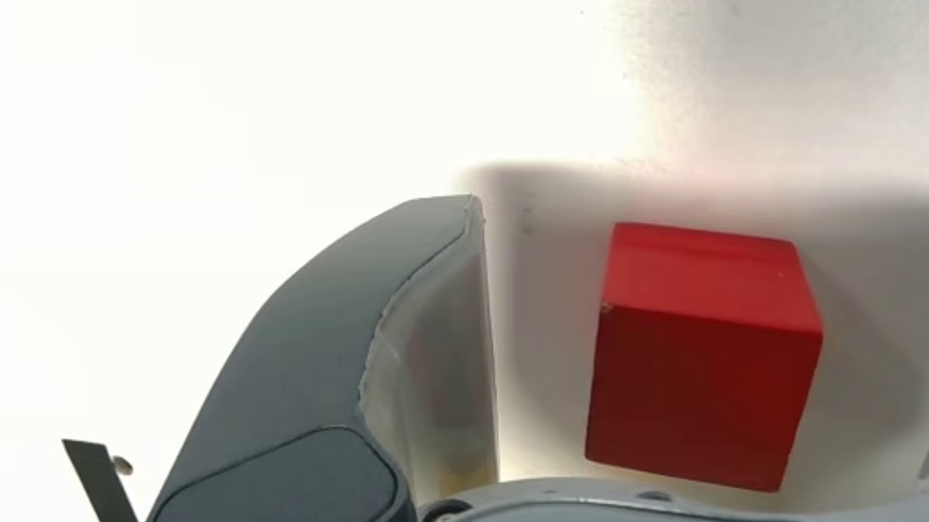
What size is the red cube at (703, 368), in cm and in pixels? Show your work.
Real span ≈ 5.4 cm
Edges: (687, 477), (725, 234)
Span in pixels = √((725 - 687)² + (477 - 234)²) = 246 px
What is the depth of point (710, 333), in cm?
13.0
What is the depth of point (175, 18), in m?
0.170
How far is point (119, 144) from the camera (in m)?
0.192
